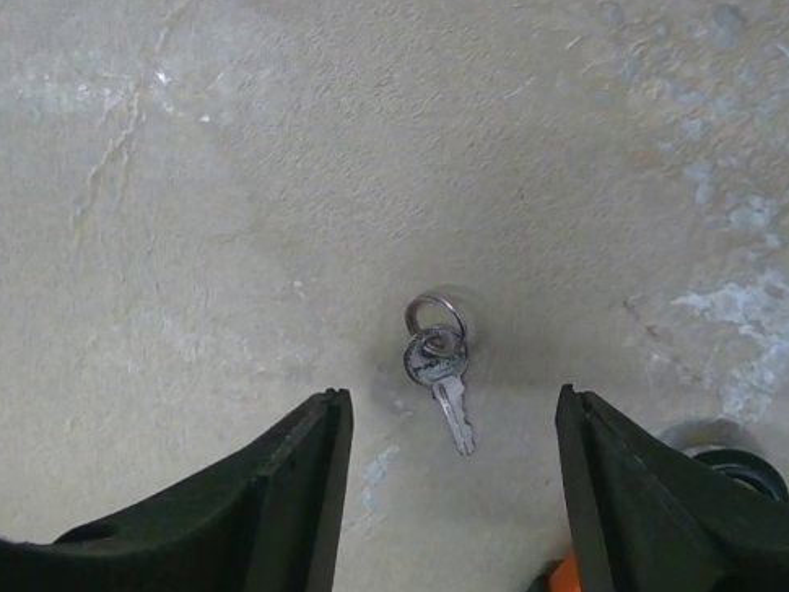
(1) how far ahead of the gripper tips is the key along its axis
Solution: 0.015 meters.
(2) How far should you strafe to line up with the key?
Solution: Left 0.005 meters.
